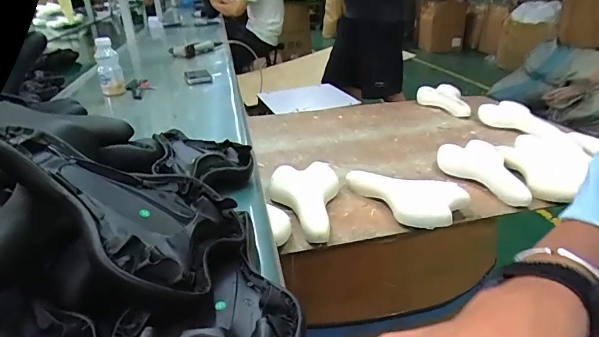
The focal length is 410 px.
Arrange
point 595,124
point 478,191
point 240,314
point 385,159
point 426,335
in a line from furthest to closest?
point 595,124 > point 385,159 > point 478,191 > point 240,314 > point 426,335

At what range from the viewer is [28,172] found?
1.235 ft

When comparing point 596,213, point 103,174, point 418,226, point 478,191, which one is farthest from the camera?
point 478,191

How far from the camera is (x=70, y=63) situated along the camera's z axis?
6.014ft

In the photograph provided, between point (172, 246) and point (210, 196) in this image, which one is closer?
point (172, 246)

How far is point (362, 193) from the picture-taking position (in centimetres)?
94.6

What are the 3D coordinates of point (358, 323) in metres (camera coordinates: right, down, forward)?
(0.139, 0.363, 0.962)

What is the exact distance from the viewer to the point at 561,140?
109.1 centimetres

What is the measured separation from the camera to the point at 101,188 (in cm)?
39.4

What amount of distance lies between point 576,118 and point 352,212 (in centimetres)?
225.8

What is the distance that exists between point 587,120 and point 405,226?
7.308ft

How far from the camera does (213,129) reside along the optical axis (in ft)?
4.310

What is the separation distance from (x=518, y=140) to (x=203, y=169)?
89.8 centimetres

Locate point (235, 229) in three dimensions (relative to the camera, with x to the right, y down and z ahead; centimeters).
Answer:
(-6.8, 6.4, 42.9)

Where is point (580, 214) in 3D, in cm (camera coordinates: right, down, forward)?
(20.1, 3.3, 29.3)

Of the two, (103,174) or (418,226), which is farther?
(418,226)

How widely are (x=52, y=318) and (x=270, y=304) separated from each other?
19.0 centimetres

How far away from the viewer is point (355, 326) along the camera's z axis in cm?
97.2

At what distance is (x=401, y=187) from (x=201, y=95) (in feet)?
2.435

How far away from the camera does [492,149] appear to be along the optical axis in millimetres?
1065

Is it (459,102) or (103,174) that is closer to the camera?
(103,174)

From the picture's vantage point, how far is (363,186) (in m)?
0.937

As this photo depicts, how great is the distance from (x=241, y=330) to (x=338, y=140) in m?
1.000
